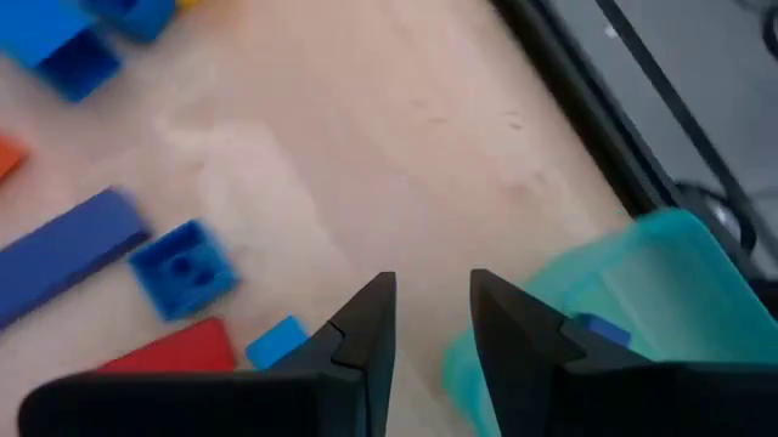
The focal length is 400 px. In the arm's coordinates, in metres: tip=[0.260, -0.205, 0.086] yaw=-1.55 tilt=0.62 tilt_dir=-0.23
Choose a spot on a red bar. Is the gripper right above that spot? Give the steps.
Red bar: at (196, 350)
Where the gripper would land: (380, 300)
Gap right in the image ≈ -0.081 m
Gap up in the image ≈ -0.022 m
Image right, in the arm's axes = (cos(yaw), sin(yaw)) = (cos(-1.55), sin(-1.55)) = (0.021, -1.000)
Image up, in the arm's axes = (-sin(yaw), cos(yaw)) = (1.000, 0.021)
Move = gap right · image right + gap up · image up = -0.081 · (0.021, -1.000) + (-0.022) · (1.000, 0.021) = (-0.024, 0.081) m
Target = tip + move = (0.260, -0.205) + (-0.024, 0.081) = (0.236, -0.124) m
Length of the move = √((-0.024)² + 0.081²) = 0.084 m
Lined up (within 0.02 m)? 0.084 ≥ 0.02, so no
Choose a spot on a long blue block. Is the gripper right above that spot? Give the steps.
Long blue block: at (92, 234)
Where the gripper would land: (380, 300)
Gap right in the image ≈ -0.126 m
Gap up in the image ≈ 0.026 m
Image right, in the arm's axes = (cos(yaw), sin(yaw)) = (cos(-1.55), sin(-1.55)) = (0.021, -1.000)
Image up, in the arm's axes = (-sin(yaw), cos(yaw)) = (1.000, 0.021)
Move = gap right · image right + gap up · image up = -0.126 · (0.021, -1.000) + 0.026 · (1.000, 0.021) = (0.023, 0.127) m
Target = tip + move = (0.260, -0.205) + (0.023, 0.127) = (0.283, -0.078) m
Length of the move = √(0.023² + 0.127²) = 0.129 m
Lined up (within 0.02 m)? 0.129 ≥ 0.02, so no
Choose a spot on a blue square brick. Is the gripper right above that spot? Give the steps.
Blue square brick: at (182, 268)
Where the gripper would land: (380, 300)
Gap right in the image ≈ -0.088 m
Gap up in the image ≈ 0.011 m
Image right, in the arm's axes = (cos(yaw), sin(yaw)) = (cos(-1.55), sin(-1.55)) = (0.021, -1.000)
Image up, in the arm's axes = (-sin(yaw), cos(yaw)) = (1.000, 0.021)
Move = gap right · image right + gap up · image up = -0.088 · (0.021, -1.000) + 0.011 · (1.000, 0.021) = (0.009, 0.088) m
Target = tip + move = (0.260, -0.205) + (0.009, 0.088) = (0.269, -0.117) m
Length of the move = √(0.009² + 0.088²) = 0.088 m
Lined up (within 0.02 m)? 0.088 ≥ 0.02, so no
